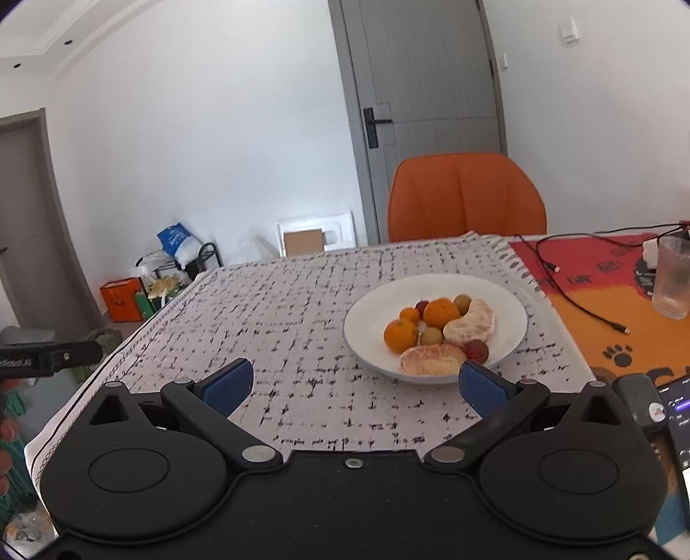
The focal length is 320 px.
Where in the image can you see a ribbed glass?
(673, 280)

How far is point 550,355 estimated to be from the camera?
0.972ft

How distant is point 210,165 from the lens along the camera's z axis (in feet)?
5.878

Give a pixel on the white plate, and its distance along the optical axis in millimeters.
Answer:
[371, 310], 401 millimeters

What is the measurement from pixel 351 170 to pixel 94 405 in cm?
182.7

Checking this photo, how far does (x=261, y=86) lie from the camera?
1561 mm

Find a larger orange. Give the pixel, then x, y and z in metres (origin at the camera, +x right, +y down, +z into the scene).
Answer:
(441, 313), at (0.097, 0.032, 0.349)

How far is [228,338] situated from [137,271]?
2046mm

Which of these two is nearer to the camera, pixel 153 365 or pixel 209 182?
pixel 153 365

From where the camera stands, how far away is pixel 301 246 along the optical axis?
191.2 cm

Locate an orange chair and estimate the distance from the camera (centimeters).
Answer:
[466, 196], 88.8 centimeters

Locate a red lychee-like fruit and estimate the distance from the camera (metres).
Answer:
(477, 350), 0.300 metres

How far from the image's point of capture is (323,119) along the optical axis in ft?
5.368

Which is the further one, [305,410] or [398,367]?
[398,367]

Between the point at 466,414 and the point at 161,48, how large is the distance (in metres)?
2.470

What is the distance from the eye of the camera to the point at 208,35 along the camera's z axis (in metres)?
1.398

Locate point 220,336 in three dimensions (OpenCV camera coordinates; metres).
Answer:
(-0.196, 0.075, 0.440)

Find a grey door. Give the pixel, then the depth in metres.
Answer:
(431, 86), 1.497 metres

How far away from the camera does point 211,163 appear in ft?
5.865

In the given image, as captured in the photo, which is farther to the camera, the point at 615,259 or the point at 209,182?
the point at 209,182

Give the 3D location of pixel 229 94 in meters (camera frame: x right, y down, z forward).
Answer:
(-0.747, -1.144, 1.584)

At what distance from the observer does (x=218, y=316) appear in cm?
49.6

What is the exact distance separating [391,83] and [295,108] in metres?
0.560
